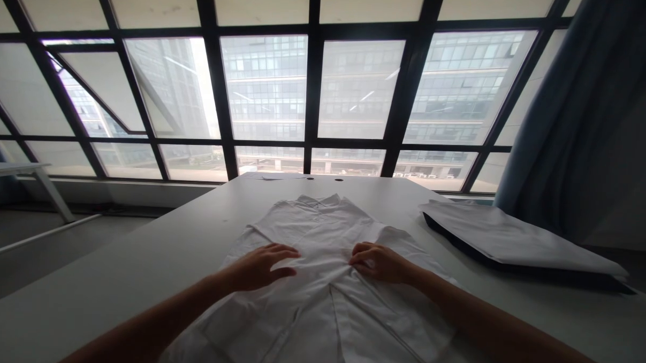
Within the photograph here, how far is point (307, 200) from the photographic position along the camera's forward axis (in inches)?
29.41

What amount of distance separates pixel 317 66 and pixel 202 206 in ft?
5.355

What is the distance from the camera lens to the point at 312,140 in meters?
1.623

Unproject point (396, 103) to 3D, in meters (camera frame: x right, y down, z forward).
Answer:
(0.625, -0.900, 1.569)

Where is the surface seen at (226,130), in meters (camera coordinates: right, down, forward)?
(-0.972, -0.692, 1.616)

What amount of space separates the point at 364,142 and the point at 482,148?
3.968ft

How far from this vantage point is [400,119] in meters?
1.634

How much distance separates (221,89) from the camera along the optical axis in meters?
1.442

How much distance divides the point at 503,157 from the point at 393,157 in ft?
6.816

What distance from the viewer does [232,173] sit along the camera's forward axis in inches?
73.87

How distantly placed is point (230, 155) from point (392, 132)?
65.21 inches

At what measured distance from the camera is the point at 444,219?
23.94 inches

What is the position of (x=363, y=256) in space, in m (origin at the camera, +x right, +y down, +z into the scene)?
(0.084, 0.213, 0.383)

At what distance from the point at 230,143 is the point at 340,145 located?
114.7 cm

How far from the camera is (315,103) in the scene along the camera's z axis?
1499 mm

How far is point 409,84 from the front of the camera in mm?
1549

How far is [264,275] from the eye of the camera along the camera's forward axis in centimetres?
29.1
